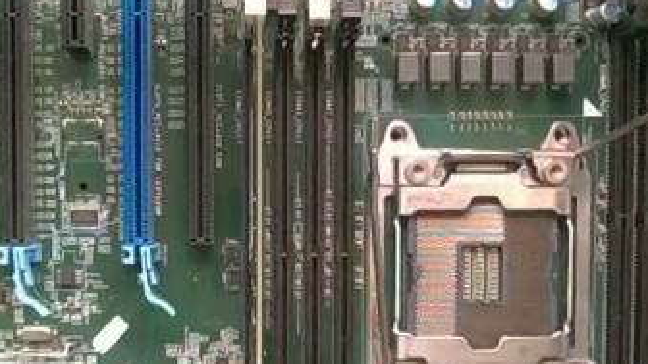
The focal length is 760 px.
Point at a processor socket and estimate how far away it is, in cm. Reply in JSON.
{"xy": [481, 260], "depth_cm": 26.2}
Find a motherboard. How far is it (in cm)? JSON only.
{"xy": [274, 193], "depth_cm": 26.1}
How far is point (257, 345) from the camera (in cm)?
26.1
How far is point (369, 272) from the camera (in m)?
0.26
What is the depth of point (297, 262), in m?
0.26
